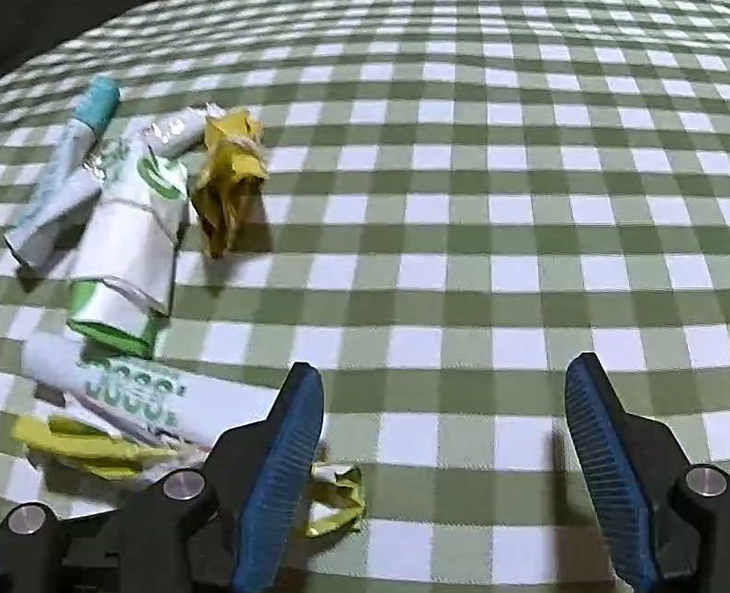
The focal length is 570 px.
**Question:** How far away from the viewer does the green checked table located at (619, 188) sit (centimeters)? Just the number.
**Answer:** 18.6

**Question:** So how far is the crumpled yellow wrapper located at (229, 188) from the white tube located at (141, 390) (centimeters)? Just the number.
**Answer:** 7.1

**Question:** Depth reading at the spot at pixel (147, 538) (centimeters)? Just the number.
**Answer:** 7.1

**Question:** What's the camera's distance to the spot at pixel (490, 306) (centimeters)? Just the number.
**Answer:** 16.2

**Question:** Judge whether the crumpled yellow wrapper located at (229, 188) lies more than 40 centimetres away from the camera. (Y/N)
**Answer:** N

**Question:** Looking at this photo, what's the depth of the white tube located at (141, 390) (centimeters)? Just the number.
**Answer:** 14.9

